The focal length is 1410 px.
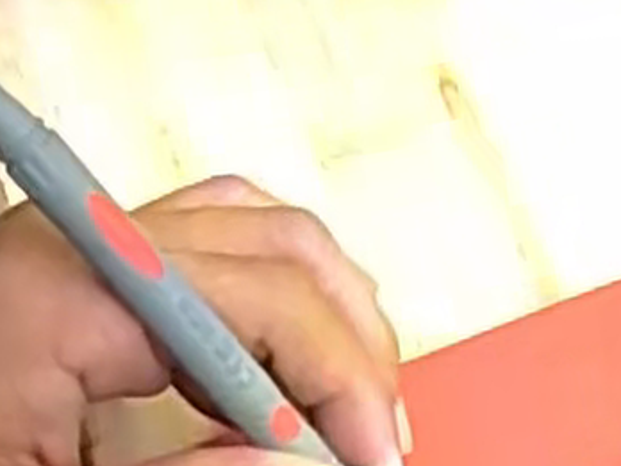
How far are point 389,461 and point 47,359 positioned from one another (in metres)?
0.063

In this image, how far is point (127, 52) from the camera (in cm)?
37.0

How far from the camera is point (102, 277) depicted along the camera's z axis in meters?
0.230

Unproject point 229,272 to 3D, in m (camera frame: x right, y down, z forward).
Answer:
(-0.014, 0.007, 0.246)

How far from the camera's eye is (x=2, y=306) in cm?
23.6

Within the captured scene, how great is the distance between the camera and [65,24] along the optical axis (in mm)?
365

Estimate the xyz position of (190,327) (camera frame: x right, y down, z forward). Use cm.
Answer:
(-2.0, 1.5, 23.1)

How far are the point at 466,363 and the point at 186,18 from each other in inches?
4.80

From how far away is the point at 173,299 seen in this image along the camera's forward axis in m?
0.229

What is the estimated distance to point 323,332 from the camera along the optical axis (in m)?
0.247

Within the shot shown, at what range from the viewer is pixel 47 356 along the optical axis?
235mm

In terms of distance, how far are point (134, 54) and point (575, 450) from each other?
0.157 meters

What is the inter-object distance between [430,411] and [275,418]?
0.194ft

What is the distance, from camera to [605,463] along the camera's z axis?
0.953ft

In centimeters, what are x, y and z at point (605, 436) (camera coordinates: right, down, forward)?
(6.2, 4.3, 29.4)

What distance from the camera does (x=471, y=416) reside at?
0.293 metres
